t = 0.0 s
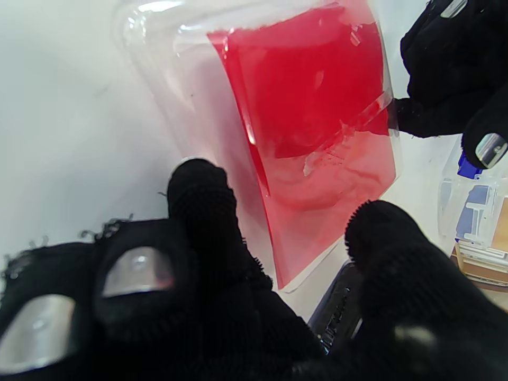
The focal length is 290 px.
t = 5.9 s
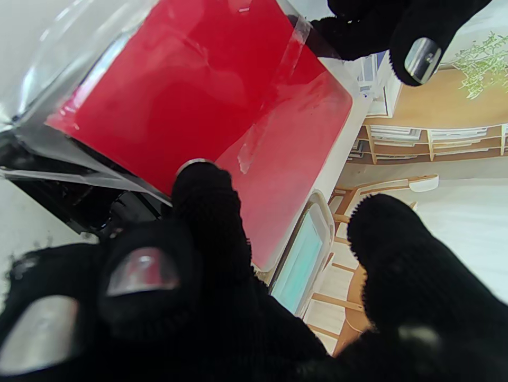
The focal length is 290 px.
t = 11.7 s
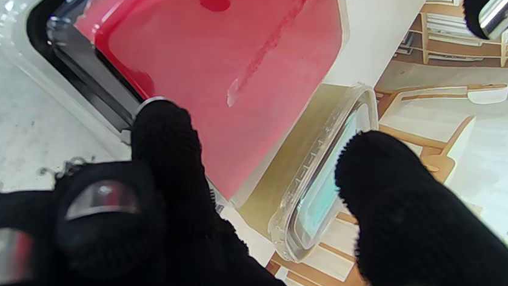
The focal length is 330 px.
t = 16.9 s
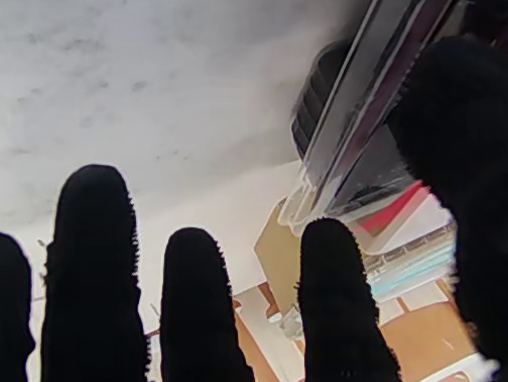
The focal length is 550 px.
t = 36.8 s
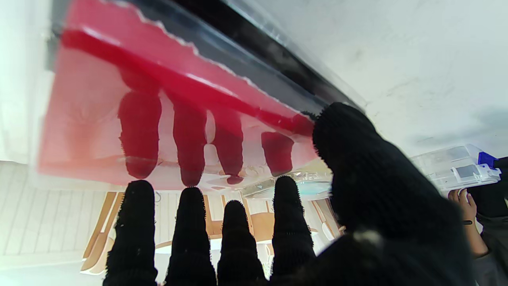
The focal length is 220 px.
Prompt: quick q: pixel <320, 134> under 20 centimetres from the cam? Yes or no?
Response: yes

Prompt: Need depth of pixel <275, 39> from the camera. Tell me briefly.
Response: 12.4 centimetres from the camera.

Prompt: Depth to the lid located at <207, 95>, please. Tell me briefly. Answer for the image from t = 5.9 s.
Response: Estimated at 10.6 centimetres.

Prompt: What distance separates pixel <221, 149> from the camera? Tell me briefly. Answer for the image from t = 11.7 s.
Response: Maybe 17.1 centimetres.

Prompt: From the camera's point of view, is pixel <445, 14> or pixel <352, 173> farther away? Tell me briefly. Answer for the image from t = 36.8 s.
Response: My answer is pixel <445, 14>.

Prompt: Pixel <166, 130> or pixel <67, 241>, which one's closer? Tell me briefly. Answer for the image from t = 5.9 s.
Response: Should be pixel <166, 130>.

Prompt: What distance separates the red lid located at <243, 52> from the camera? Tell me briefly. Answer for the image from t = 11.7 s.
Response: Its depth is about 15.9 centimetres.

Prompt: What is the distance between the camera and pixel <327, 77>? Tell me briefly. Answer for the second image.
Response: 15.9 centimetres from the camera.

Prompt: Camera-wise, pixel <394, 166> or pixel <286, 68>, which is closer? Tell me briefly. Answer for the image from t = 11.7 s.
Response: Pixel <394, 166> is closer to the camera.

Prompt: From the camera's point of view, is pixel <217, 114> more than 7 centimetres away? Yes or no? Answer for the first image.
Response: yes

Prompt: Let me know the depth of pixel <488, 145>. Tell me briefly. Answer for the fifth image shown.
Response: That's 43.6 centimetres.

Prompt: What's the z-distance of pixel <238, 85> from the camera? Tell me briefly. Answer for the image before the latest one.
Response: Close to 17.6 centimetres.

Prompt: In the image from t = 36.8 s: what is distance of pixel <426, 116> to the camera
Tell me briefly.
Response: I'd say 25.8 centimetres.

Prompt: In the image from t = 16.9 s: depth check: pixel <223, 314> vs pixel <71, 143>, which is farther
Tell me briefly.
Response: The more distant is pixel <71, 143>.

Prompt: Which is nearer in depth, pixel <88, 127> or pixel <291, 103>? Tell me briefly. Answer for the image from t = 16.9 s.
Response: Pixel <88, 127> sits closer.

